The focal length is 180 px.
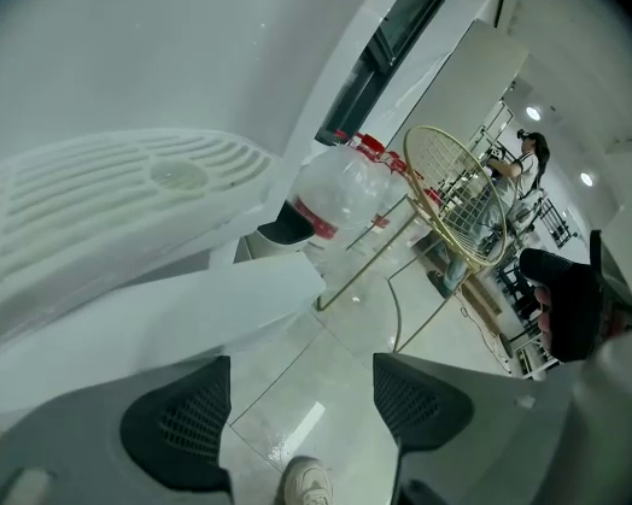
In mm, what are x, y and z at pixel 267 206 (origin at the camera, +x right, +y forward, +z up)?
(-36, 134, 35)

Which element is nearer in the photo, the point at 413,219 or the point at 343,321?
the point at 413,219

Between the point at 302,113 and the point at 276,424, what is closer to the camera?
the point at 302,113

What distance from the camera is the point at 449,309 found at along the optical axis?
1.291 metres

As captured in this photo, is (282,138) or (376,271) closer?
(282,138)

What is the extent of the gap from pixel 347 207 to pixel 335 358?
1.531ft

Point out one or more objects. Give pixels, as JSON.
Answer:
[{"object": "drip tray", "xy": [92, 205]}]

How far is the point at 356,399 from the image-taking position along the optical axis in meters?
0.452

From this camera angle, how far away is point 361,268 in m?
0.984

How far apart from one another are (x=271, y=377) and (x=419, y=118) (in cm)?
163.0

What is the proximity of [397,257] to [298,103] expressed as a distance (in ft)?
4.224

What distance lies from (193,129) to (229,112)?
0.022 m

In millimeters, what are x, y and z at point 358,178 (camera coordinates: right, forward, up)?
(121, 500, 207)

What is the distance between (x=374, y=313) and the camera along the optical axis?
77.2 centimetres

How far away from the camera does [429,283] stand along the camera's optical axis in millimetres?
1403

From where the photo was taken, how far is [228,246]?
196 mm

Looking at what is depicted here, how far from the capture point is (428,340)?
85.0cm

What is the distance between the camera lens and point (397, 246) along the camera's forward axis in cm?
117.8
